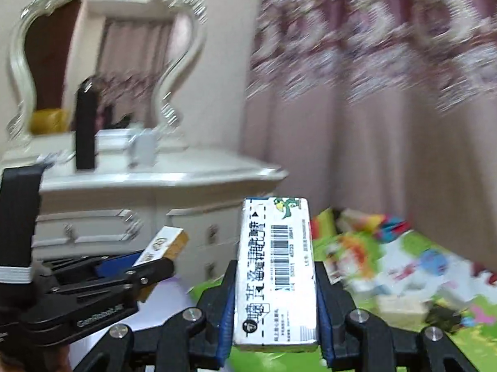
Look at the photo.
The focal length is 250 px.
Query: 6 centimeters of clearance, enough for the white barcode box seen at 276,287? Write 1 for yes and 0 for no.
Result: 1
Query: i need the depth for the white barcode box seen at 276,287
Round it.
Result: 10 centimeters, roughly.
